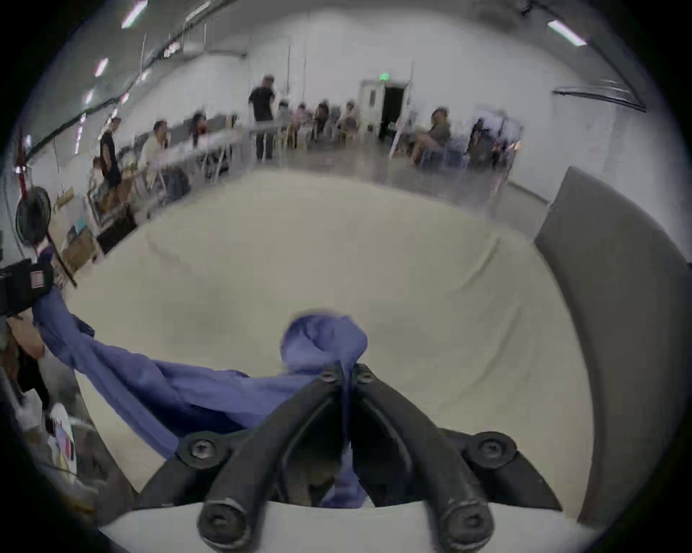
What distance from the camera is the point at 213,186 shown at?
3.321 ft

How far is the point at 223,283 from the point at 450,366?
57.6 cm

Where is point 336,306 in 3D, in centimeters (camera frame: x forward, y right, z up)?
(45.7, -2.0, -6.6)

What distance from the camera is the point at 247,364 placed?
340mm

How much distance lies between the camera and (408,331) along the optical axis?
1.374 feet

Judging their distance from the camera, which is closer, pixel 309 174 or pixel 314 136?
pixel 309 174

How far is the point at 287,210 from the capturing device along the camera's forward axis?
30.44 inches

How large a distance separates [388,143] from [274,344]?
23.170 ft

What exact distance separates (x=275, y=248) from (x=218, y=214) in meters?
0.408

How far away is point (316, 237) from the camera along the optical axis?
0.644m

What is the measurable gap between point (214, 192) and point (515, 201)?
5576 mm

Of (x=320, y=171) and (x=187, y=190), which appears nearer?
(x=187, y=190)

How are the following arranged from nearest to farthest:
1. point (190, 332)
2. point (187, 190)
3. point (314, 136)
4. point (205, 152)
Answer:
point (190, 332) → point (205, 152) → point (187, 190) → point (314, 136)

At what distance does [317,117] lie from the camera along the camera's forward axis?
344.8cm

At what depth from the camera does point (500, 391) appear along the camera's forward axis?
0.308 metres

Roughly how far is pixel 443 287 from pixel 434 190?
283.4 cm

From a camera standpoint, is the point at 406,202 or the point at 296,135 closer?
the point at 406,202

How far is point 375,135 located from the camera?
17.909 ft

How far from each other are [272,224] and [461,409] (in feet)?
2.520

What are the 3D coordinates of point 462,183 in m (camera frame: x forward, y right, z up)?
(3.439, 2.371, 1.883)

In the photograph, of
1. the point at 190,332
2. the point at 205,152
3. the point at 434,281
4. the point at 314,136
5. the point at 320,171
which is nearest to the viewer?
the point at 190,332

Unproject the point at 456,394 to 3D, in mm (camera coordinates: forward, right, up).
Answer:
(315, 214, -227)

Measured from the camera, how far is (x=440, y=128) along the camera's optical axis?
2.767 metres
